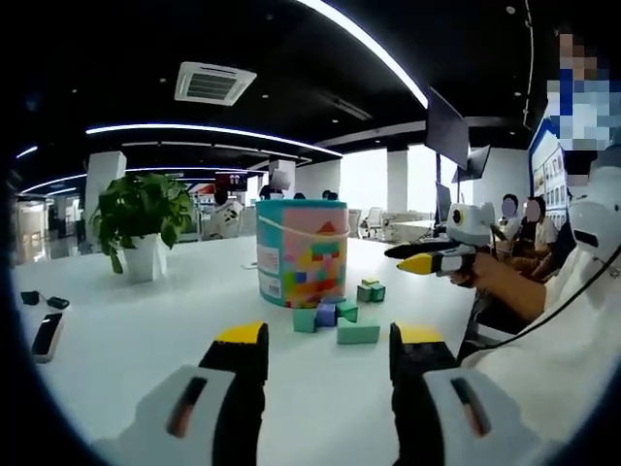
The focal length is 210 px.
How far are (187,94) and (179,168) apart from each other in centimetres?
453.6

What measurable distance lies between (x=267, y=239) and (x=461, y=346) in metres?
0.375

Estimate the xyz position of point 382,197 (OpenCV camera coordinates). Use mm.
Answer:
(1507, -999, 5102)

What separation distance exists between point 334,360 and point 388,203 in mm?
5134

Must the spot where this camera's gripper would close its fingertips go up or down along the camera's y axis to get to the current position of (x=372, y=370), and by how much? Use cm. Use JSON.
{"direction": "down", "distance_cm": 11.3}

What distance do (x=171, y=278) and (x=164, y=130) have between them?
4653mm

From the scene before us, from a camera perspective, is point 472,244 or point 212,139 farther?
point 212,139

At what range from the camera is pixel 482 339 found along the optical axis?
1.069 ft

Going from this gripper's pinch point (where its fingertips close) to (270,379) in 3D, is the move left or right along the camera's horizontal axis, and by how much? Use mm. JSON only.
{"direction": "left", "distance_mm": 59}

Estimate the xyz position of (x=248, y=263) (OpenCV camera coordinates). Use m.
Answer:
(-0.253, 0.091, 0.654)

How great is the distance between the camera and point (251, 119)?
3.570 metres

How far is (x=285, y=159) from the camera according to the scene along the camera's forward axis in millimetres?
6204

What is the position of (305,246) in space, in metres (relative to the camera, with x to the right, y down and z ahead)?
(-0.033, 0.017, 0.354)

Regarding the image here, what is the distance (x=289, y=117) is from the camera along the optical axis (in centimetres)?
376.1

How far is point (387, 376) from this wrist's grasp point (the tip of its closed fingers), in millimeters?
155

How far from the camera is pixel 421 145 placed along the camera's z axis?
4.433 metres

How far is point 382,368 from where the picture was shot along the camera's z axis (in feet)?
0.686

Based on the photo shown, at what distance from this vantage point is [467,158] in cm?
110.6

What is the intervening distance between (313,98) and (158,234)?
3.574 m

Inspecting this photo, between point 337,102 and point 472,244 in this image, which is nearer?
point 472,244

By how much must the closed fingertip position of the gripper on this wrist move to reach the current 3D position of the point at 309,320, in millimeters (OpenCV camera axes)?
(-21, 77, 168)

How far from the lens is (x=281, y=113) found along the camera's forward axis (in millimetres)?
3479

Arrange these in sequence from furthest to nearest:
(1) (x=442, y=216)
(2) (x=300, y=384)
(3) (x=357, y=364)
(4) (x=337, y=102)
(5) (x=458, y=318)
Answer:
(4) (x=337, y=102) > (1) (x=442, y=216) > (5) (x=458, y=318) > (3) (x=357, y=364) > (2) (x=300, y=384)

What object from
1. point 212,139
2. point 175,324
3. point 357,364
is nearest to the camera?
point 357,364

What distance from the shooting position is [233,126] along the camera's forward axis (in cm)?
370.9

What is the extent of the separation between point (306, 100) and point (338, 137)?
2.145m

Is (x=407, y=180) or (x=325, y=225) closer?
(x=325, y=225)
